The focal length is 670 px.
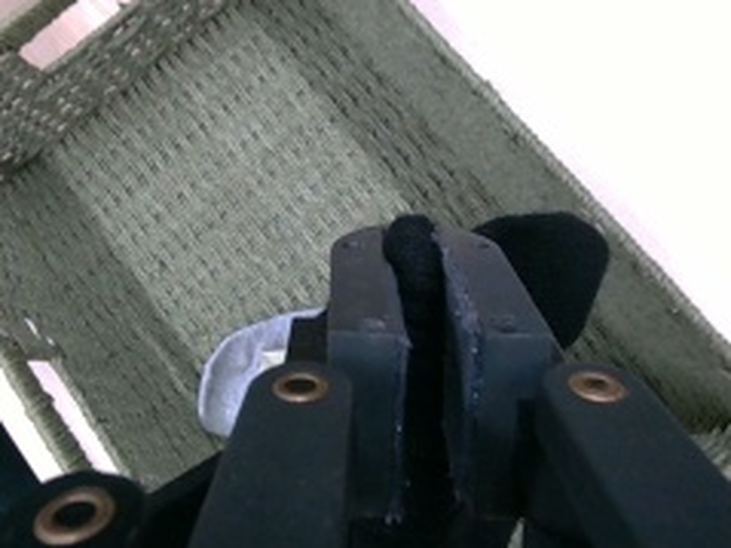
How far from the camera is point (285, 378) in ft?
0.248

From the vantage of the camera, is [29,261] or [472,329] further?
[29,261]

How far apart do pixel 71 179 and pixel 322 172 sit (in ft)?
0.557

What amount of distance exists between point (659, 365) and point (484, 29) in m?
0.233

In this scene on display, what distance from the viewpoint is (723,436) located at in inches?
11.53

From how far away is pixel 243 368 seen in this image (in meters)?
0.400

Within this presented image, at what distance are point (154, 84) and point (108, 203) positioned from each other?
8.6cm

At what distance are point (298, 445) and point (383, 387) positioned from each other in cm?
2.1

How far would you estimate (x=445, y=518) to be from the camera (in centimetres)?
9.5

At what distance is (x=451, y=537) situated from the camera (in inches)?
3.76

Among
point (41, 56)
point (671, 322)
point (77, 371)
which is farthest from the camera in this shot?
point (41, 56)

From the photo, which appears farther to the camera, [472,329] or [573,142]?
[573,142]

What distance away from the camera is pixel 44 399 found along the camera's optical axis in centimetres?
31.1

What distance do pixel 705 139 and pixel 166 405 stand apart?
1.204 ft

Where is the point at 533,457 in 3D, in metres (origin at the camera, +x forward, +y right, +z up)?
(0.080, 0.020, -0.022)

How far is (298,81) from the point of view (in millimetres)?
430

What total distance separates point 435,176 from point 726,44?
197mm

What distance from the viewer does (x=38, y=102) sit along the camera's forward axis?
1.287 ft

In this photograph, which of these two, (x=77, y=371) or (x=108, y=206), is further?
(x=108, y=206)

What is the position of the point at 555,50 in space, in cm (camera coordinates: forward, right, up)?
(42.0, 12.1, 14.3)

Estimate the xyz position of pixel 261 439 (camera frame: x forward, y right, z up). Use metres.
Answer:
(0.065, -0.010, -0.016)

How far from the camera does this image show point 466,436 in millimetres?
83

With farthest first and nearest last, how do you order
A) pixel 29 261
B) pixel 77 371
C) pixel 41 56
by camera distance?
1. pixel 41 56
2. pixel 29 261
3. pixel 77 371
